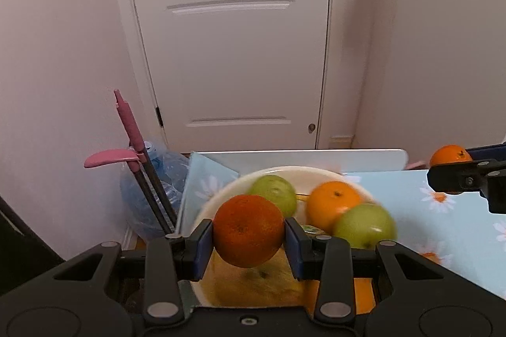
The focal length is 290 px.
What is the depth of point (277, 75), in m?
1.222
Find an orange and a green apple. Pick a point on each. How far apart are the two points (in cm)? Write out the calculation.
Orange: pixel (330, 199), depth ≈ 27.0 cm
Green apple: pixel (271, 187), depth ≈ 28.2 cm
Gap across the image ≈ 5.7 cm
Depth gap = 28.2 - 27.0 = 1.2 cm
Total distance = sqrt(gap across the image^2 + depth gap^2) = sqrt(5.7^2 + 1.2^2) = 5.8 cm
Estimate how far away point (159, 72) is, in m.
1.212
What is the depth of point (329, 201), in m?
0.269
